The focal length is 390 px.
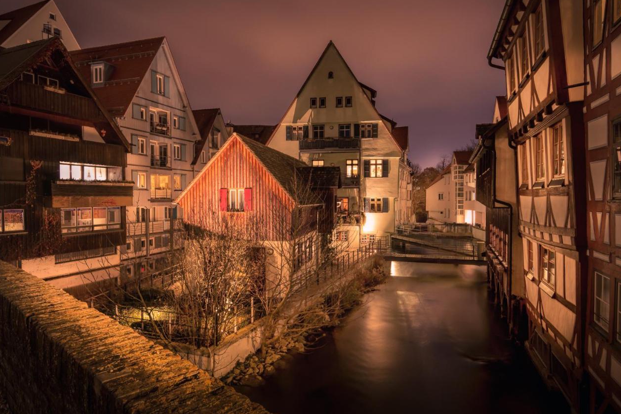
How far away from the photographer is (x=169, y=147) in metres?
32.6

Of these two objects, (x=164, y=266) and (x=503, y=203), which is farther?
(x=164, y=266)

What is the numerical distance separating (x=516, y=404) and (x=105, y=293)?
520 inches

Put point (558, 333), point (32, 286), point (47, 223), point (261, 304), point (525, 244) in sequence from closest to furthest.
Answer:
point (32, 286)
point (558, 333)
point (525, 244)
point (261, 304)
point (47, 223)

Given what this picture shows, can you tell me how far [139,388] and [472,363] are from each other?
1435 centimetres

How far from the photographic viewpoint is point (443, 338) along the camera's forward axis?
17088 millimetres

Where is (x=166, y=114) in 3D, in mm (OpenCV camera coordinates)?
(-11856, -7573, 32237)

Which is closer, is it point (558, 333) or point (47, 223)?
point (558, 333)

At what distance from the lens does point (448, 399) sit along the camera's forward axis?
12394 millimetres

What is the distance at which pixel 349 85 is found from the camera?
3328 centimetres

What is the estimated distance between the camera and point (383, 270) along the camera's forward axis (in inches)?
1069

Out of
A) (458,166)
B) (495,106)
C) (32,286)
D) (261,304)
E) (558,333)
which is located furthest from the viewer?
(458,166)

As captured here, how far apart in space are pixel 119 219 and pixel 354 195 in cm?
1798

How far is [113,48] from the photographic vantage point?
32.2m

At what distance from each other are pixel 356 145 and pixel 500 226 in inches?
688

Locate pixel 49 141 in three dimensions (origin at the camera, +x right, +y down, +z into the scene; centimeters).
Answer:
(-1400, -351, 2102)

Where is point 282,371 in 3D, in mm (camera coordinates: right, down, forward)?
(-1020, 6085, 14546)

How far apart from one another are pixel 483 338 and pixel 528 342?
8.66ft

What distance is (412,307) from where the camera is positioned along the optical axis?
2118 cm

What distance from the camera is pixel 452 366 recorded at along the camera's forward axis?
1454 cm

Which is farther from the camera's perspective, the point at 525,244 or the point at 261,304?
the point at 261,304

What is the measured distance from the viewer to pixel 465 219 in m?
47.9

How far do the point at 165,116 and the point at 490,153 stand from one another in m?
25.4
